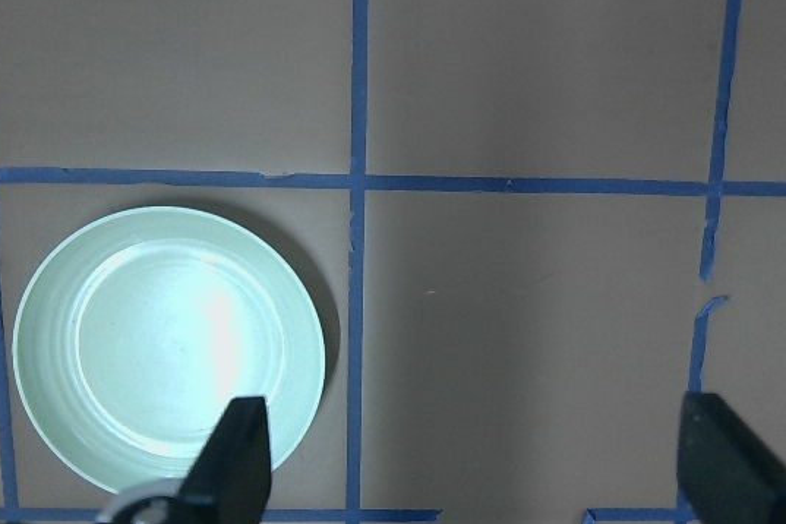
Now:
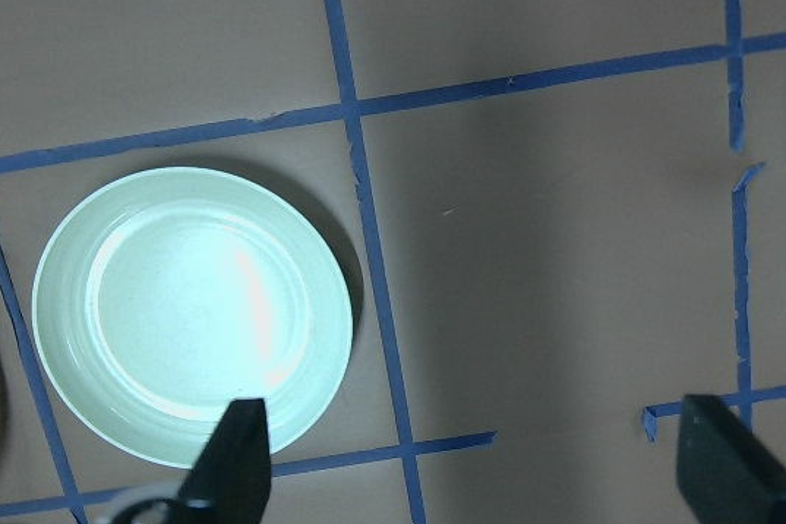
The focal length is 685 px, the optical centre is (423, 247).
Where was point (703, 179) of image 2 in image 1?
[671, 301]
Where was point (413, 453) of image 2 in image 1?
[358, 519]
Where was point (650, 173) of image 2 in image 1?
[624, 288]
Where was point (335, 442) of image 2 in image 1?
[284, 496]
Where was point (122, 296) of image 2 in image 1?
[105, 319]
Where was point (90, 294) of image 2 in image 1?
[74, 313]
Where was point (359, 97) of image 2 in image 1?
[368, 172]
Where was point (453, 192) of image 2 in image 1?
[439, 274]
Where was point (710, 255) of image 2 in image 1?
[668, 373]
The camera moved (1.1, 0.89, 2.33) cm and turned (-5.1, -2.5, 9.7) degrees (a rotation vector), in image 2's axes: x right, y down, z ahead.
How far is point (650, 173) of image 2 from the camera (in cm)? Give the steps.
Match in image 1: (624, 288)
Lens distortion: small
With the camera's turn undone = (624, 288) rotated by (5.1, 2.5, -9.7) degrees = (656, 190)
Parallax in y = 190 - 173 = 17 px
Pixels from centre = 190 - 247 = -57 px
Depth = (focal length · move down - pixels from centre · move ahead) / parallax = (685 · 0.89 - (-57) · 2.33) / 17 = (609.65 - (-132.81)) / 17 = 742.46 / 17 = 43.7 cm
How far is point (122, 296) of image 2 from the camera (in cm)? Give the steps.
Match in image 1: (105, 319)
Lens distortion: small
With the camera's turn undone = (105, 319) rotated by (5.1, 2.5, -9.7) degrees = (154, 306)
Parallax in x = 154 - 122 = 32 px
Pixels from centre = 154 - 423 = -269 px
Depth = (focal length · move right - pixels from centre · move ahead) / parallax = (685 · 1.1 - (-269) · 2.33) / 32 = (753.5 - (-626.77)) / 32 = 1380.27 / 32 = 43.1 cm
